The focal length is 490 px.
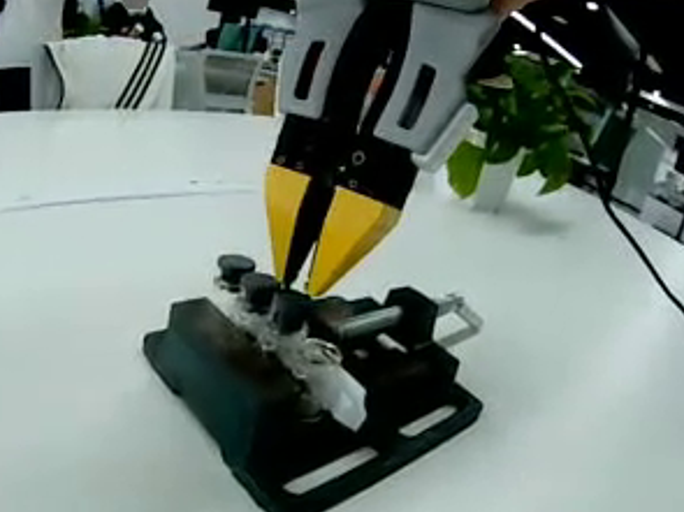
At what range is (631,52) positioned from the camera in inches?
68.52

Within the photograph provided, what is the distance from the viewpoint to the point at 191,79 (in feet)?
3.683

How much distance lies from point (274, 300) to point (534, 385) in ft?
0.707

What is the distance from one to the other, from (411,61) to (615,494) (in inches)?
10.00

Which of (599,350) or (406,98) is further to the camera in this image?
(599,350)

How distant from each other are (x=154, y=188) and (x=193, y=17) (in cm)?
457.7

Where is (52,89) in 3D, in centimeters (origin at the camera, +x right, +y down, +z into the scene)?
(-59.0, -37.9, 86.9)

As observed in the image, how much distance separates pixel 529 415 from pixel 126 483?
241 mm

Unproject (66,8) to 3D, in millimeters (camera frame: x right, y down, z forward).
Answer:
(-1190, -1197, 1789)

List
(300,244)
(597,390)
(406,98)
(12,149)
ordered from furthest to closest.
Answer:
(12,149)
(597,390)
(300,244)
(406,98)

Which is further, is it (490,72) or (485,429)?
(485,429)

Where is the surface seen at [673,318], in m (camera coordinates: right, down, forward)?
(0.497, 0.070, 0.608)

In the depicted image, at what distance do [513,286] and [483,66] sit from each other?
1.209ft

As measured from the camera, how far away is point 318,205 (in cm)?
20.2

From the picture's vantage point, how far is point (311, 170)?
0.640 ft

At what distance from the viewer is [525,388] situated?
1.046ft

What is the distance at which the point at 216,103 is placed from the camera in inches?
110.05

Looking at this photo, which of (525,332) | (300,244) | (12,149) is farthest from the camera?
(12,149)

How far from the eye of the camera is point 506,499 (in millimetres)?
214

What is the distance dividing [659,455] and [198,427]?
31.5cm

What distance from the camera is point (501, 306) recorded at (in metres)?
0.443

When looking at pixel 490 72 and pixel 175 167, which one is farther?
pixel 175 167

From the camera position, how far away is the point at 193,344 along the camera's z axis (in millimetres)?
210
